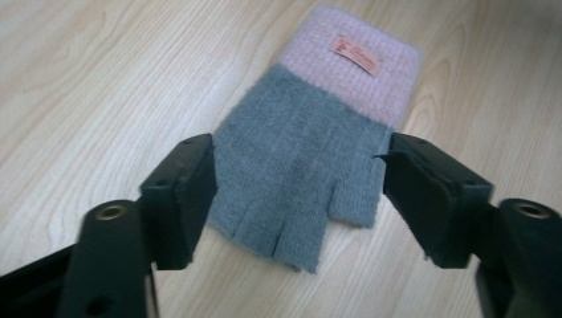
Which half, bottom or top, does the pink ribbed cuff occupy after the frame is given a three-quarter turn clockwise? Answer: Top.
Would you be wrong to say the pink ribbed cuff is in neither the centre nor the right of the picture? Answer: Yes.
